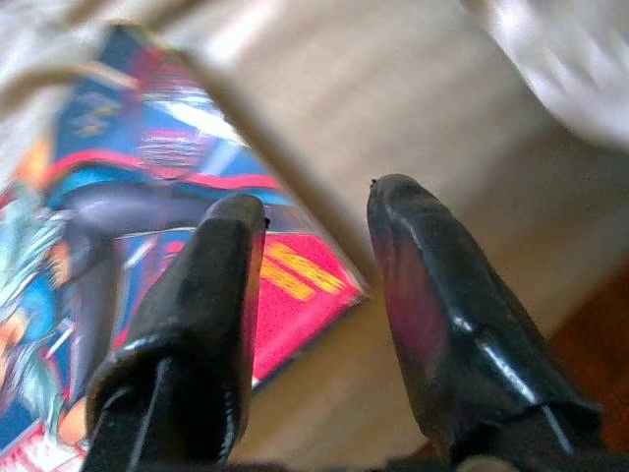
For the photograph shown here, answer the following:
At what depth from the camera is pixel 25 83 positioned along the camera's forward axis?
20.8 cm

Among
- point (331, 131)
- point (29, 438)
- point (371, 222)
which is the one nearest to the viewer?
point (371, 222)

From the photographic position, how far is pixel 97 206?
6.86 inches

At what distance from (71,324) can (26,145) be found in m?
0.10

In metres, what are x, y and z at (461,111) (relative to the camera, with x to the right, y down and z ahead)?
(0.050, -0.041, 0.131)

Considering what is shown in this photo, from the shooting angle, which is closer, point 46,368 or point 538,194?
point 538,194

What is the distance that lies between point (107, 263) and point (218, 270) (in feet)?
0.42

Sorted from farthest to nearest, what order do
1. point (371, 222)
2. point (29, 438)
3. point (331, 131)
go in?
point (29, 438)
point (331, 131)
point (371, 222)

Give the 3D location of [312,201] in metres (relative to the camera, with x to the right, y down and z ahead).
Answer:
(0.000, -0.012, 0.143)

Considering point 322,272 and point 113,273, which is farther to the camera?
point 113,273

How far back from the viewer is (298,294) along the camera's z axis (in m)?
0.14

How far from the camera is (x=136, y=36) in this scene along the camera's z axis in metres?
0.18

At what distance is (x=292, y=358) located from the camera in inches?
5.41

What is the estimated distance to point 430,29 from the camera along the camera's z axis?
0.13 metres

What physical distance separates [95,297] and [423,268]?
15.7 centimetres

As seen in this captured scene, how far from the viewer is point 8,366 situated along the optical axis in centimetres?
18.7

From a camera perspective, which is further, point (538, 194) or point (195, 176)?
point (195, 176)

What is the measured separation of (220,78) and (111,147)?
0.199 feet

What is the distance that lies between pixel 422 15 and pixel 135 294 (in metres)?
0.15

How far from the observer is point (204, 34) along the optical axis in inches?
6.48

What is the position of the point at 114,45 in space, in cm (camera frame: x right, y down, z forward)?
(-9.3, -8.8, 18.3)

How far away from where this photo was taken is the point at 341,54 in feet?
0.46

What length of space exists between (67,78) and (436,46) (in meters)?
0.18
